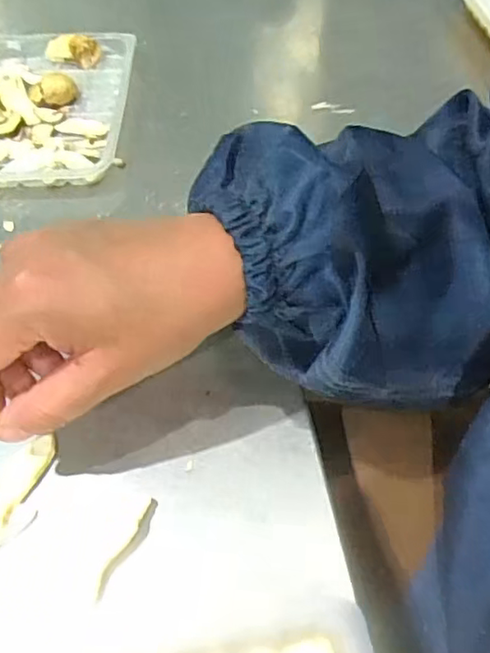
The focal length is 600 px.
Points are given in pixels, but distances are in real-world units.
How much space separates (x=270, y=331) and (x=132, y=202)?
0.189 meters

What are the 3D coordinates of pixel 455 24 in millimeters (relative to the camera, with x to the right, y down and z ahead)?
(185, -265, 540)

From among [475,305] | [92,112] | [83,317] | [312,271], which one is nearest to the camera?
[83,317]

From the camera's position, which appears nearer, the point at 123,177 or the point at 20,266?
the point at 20,266

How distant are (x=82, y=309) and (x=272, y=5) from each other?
500 millimetres

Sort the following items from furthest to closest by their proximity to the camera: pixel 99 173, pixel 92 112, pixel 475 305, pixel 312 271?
1. pixel 92 112
2. pixel 99 173
3. pixel 475 305
4. pixel 312 271

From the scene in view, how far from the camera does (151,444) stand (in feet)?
1.022

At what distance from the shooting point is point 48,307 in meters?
0.234

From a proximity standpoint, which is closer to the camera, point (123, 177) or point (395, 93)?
point (123, 177)

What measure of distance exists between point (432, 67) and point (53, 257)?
39.2 centimetres

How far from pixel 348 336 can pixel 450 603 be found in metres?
0.128

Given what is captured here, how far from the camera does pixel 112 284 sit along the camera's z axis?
0.241 meters

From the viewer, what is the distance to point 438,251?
0.951 ft

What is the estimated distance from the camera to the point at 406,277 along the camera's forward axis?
291 mm

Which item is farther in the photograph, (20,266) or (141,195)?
(141,195)

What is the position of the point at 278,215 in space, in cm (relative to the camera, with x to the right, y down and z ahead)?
(1.4, -4.6, 25.3)

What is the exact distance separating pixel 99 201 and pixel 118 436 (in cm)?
18.8

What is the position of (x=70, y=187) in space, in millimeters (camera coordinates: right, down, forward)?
(-123, -98, 431)

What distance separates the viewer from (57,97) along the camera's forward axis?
475mm

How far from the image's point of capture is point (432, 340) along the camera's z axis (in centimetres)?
31.2

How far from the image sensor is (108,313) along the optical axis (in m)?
0.239

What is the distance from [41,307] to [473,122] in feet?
0.769

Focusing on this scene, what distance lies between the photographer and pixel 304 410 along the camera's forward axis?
32.0cm
